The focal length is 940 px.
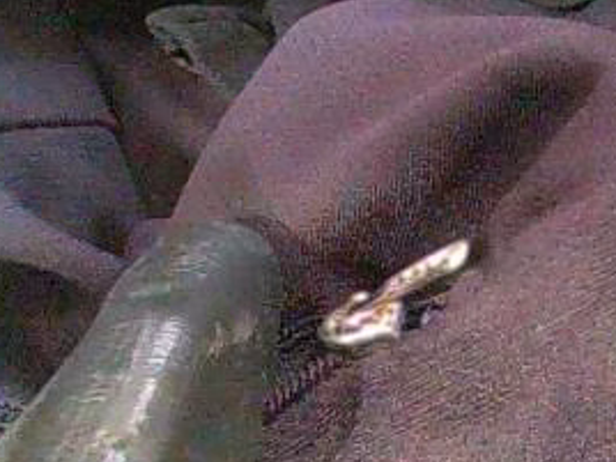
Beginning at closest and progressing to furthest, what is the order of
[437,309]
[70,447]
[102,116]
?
1. [70,447]
2. [437,309]
3. [102,116]

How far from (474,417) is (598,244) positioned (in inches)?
0.87

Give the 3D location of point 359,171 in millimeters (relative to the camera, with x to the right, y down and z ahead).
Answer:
(6, -7, 107)

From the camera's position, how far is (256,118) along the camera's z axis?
0.408 ft

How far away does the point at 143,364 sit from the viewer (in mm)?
71

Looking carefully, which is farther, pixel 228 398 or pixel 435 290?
pixel 435 290

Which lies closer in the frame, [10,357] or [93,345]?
[93,345]

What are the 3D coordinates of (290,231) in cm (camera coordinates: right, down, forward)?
(-0.2, 0.0, 11.0)

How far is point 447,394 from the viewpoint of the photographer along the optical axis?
0.09 meters

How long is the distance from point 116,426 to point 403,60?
2.56 inches

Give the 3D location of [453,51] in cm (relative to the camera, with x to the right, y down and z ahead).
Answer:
(1.8, -2.2, 11.2)

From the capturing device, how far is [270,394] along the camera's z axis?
0.333 feet

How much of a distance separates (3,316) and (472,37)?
2.54 inches

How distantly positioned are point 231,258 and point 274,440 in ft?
0.07

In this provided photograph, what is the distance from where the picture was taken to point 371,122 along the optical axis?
11.1cm

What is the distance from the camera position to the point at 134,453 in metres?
0.06

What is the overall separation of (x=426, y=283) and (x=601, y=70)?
32 mm

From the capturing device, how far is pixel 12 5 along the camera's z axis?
0.579ft

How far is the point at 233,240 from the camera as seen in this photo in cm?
10.3

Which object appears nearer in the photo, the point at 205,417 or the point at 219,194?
the point at 205,417

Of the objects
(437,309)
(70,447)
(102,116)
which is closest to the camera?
(70,447)

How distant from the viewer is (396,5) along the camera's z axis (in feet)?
0.42
